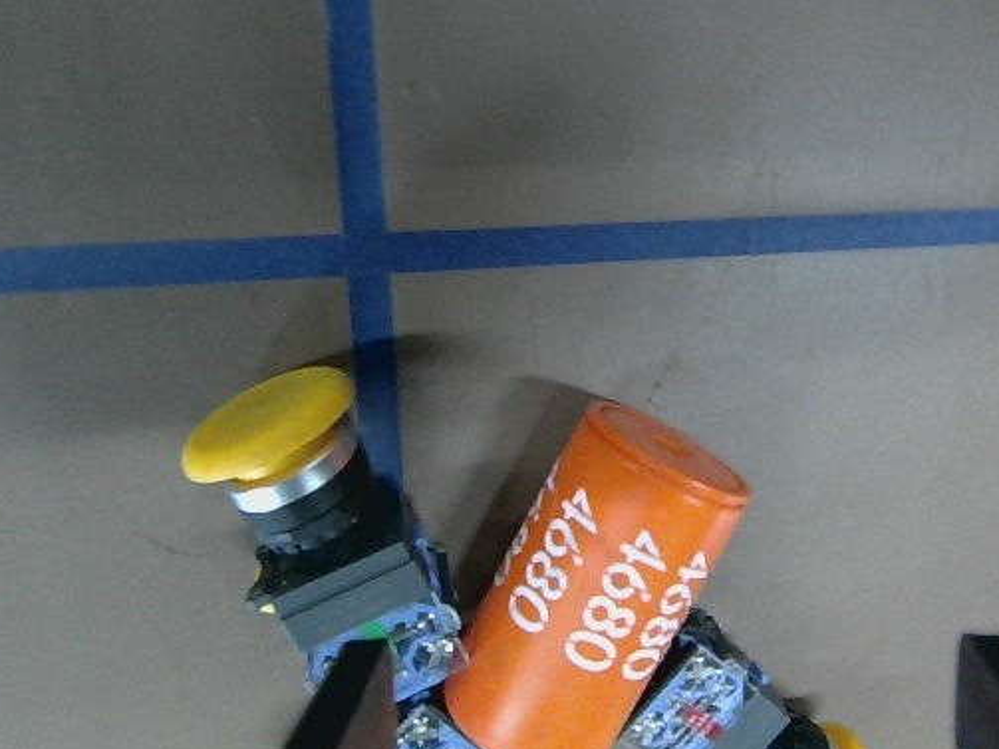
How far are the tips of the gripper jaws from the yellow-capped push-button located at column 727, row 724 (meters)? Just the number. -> 0.095
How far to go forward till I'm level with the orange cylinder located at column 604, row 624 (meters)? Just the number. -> 0.044
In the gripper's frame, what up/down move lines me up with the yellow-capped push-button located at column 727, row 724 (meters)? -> down: 0.056
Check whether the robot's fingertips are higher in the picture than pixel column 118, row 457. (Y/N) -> N
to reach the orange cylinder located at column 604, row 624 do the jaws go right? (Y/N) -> N
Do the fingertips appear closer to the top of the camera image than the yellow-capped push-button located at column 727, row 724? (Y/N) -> Y
